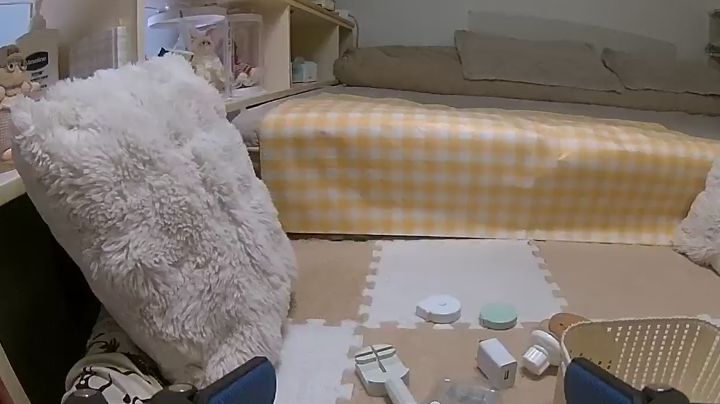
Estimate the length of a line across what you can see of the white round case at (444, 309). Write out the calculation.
True size ≈ 5.9 cm
Endpoints: (416, 309), (461, 309)
Size in pixels = 461 - 416 = 45 px
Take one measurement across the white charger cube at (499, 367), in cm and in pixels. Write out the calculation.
True size ≈ 6.1 cm
Endpoints: (481, 340), (512, 386)
Size in pixels = √((512 - 481)² + (386 - 340)²) = 55 px
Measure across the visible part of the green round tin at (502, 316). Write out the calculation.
True size ≈ 5.1 cm
Endpoints: (479, 316), (517, 316)
Size in pixels = 517 - 479 = 38 px
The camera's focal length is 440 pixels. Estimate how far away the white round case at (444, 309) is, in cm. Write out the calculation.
Depth = focal length · true size / size in pixels = 440 · 5.9 / 45 = 57.7 cm
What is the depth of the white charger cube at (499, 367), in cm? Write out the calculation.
Depth = focal length · true size / size in pixels = 440 · 6.1 / 55 = 48.8 cm
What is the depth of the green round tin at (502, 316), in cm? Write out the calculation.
Depth = focal length · true size / size in pixels = 440 · 5.1 / 38 = 59.1 cm
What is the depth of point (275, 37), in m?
1.042
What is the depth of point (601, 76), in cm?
177.6
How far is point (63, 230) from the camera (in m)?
0.271
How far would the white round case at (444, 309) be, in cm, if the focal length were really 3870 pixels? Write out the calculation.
Depth = focal length · true size / size in pixels = 3870 · 5.9 / 45 = 507.4 cm
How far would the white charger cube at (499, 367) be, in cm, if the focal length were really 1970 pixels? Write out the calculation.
Depth = focal length · true size / size in pixels = 1970 · 6.1 / 55 = 218.5 cm
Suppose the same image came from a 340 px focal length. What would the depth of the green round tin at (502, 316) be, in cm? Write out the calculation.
Depth = focal length · true size / size in pixels = 340 · 5.1 / 38 = 45.6 cm
